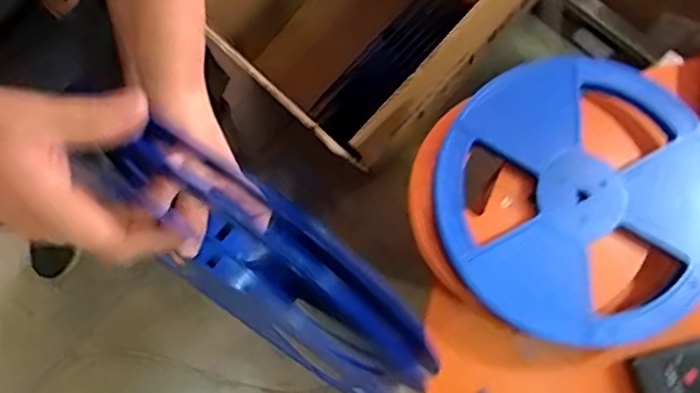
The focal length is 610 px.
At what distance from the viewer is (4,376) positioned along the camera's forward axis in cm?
109.6

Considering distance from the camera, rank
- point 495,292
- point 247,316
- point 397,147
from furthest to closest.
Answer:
point 397,147 > point 495,292 > point 247,316

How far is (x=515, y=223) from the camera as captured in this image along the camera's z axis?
69.8 centimetres

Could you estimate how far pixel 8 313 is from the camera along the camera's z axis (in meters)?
1.124

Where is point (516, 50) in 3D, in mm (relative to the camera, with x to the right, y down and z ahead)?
(354, -309, 1316)

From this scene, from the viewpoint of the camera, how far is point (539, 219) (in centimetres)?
68.1

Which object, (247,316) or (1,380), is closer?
(247,316)

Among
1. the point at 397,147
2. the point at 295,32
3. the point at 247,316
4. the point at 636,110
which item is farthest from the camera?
the point at 295,32

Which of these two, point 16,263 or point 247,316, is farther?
point 16,263

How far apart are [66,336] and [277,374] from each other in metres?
0.409

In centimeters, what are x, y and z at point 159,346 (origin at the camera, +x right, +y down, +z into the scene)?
(-36.6, 29.0, 114.1)

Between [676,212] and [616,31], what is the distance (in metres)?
0.647

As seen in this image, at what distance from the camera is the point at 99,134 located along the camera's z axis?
295mm

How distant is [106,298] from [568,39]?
3.574ft

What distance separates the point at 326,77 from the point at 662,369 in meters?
1.094

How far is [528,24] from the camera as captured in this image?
1.318m

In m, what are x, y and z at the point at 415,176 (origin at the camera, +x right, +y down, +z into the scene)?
(0.073, -0.022, 0.687)

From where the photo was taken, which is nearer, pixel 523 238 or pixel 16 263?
pixel 523 238

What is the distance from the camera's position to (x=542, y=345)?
682 mm

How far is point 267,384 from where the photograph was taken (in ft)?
3.683

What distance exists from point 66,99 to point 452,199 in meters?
0.466

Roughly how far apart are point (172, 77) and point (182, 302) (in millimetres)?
865

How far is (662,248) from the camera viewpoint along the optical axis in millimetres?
673
